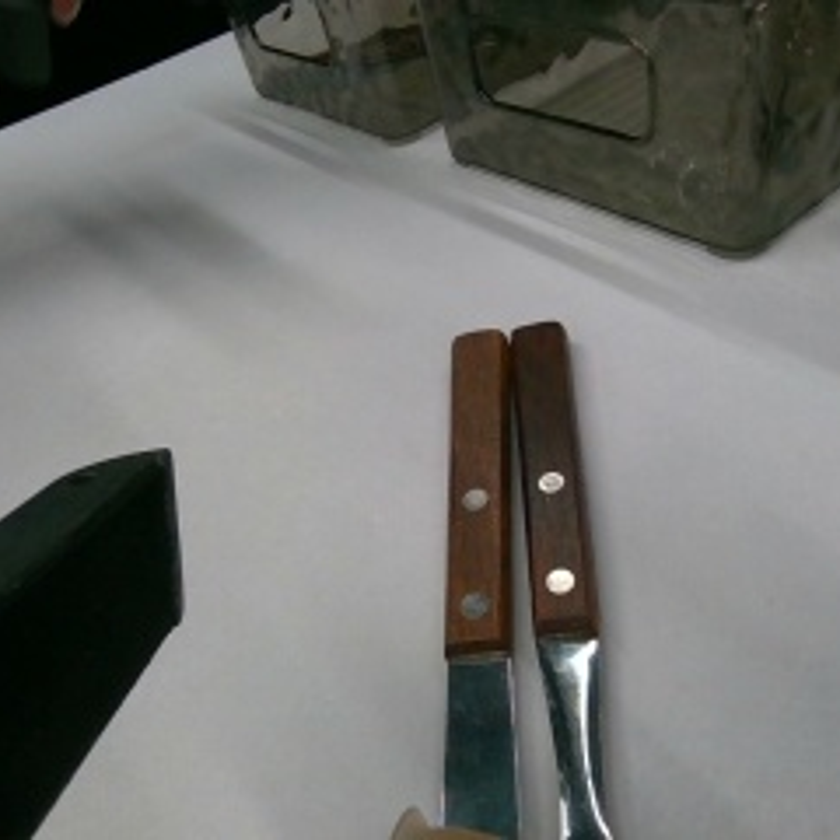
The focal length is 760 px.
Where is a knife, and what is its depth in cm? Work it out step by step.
Position in the image: (565, 586)
Opposite edges: (533, 584), (593, 579)
Size in pixels = √((593 - 533)² + (584 - 579)²) = 60 px
Physical size ≈ 1.2 cm
Distance from the camera = focal length × physical size / size in pixels = 760 × 1.2 / 60 = 15.2 cm
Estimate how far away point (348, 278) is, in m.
0.28
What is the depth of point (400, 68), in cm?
32.7
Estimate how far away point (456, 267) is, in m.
0.26
